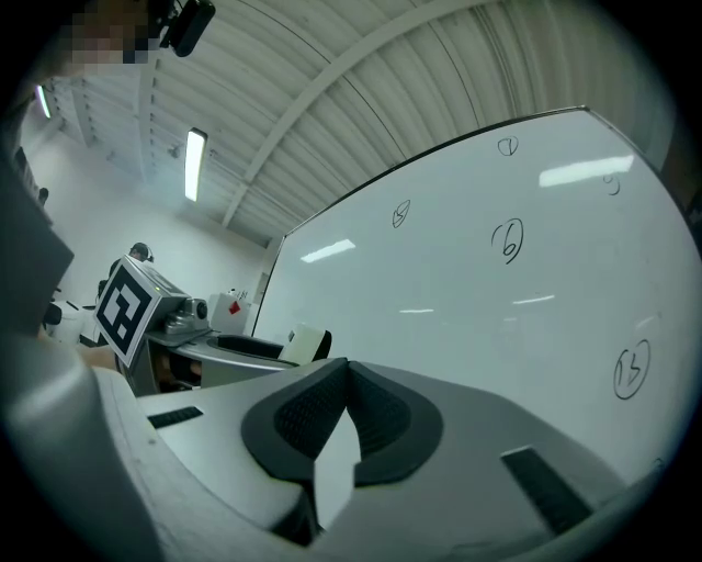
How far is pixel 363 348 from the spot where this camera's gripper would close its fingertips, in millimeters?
170

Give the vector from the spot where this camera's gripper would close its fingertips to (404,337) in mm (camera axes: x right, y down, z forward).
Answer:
(83, 30, 119)

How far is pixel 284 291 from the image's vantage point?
21.67 inches

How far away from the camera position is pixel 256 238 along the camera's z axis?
9.575 ft

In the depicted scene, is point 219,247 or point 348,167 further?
point 219,247

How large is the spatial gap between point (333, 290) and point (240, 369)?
283 millimetres

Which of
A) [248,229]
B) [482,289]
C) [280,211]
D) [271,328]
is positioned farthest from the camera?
[248,229]

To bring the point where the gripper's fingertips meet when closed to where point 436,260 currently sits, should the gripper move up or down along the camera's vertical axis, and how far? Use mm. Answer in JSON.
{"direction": "up", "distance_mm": 82}

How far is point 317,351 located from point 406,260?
0.209 meters

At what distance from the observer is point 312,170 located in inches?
62.76

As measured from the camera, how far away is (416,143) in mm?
1176

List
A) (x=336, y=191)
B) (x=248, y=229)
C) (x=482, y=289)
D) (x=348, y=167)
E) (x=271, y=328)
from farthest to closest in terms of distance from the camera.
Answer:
1. (x=248, y=229)
2. (x=336, y=191)
3. (x=348, y=167)
4. (x=271, y=328)
5. (x=482, y=289)

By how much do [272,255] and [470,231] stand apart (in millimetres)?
3252

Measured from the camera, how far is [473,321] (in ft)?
0.564

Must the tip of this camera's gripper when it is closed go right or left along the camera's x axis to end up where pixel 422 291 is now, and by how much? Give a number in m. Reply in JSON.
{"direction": "right", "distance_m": 0.113}

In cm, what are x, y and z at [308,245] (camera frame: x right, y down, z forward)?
(-14.6, -11.8, 55.4)

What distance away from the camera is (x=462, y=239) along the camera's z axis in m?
0.217

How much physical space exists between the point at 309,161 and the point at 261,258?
210.6 centimetres

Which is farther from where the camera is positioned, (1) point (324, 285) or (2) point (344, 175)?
(2) point (344, 175)

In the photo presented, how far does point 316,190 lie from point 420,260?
6.520 feet

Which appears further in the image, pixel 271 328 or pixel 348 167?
pixel 348 167

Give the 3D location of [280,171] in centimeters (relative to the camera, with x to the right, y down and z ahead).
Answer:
(-81.3, -123.7, 162.0)

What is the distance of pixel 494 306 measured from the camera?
0.526 ft

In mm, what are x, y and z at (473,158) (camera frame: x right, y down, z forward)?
(242, -240, 241)

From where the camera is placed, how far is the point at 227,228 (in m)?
2.521

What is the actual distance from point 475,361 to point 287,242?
30.41 inches

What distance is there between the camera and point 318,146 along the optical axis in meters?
1.331
